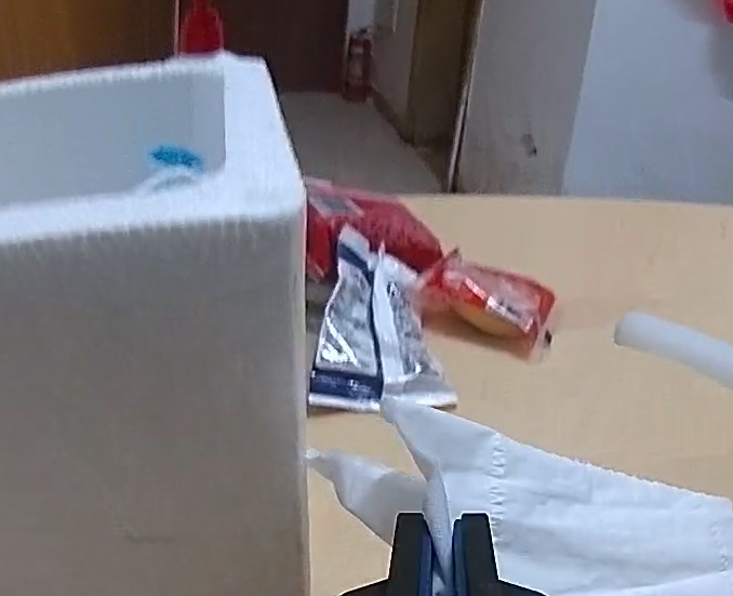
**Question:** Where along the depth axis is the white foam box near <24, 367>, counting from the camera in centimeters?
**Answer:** 13.9 centimetres

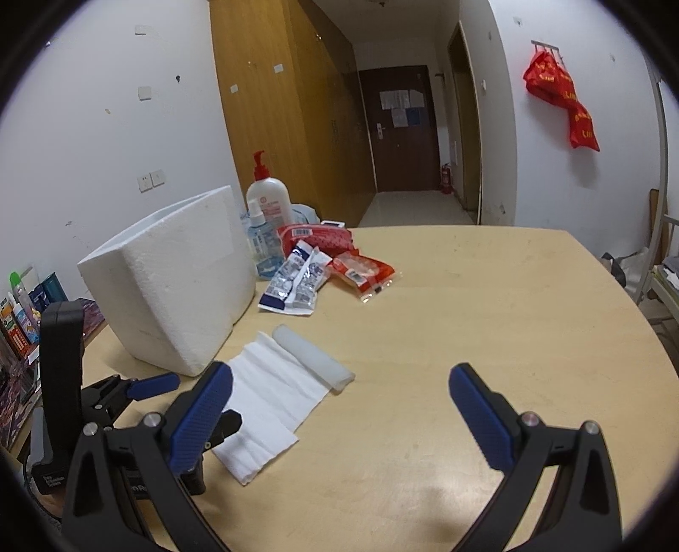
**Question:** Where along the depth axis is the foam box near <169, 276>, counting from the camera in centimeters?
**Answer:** 20.8 centimetres

